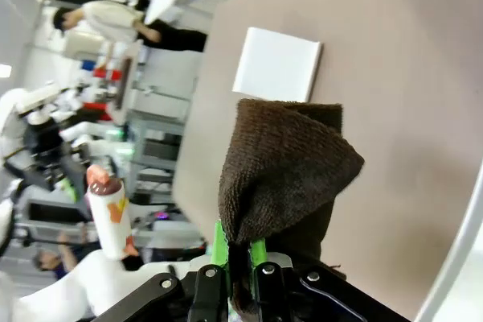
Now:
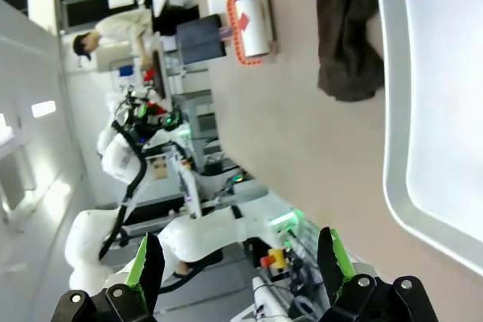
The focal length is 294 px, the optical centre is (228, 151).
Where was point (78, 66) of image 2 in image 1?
[48, 39]
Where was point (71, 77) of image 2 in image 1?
[36, 51]
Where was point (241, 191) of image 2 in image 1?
[162, 230]
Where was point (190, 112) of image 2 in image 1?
[139, 132]
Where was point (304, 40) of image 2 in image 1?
[353, 126]
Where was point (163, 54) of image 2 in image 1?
[136, 64]
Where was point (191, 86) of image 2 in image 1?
[148, 107]
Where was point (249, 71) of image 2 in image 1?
hidden
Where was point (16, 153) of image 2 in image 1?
out of view
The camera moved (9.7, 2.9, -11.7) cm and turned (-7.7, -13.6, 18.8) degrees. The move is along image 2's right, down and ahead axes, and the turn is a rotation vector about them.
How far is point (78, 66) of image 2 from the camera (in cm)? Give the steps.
Same point in image 1: (48, 39)
Lens distortion: too large to triangulate
Estimated depth ≈ 468.2 cm
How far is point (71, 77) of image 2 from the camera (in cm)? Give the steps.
Same point in image 1: (36, 51)
Lens distortion: too large to triangulate
Estimated depth ≈ 468.6 cm
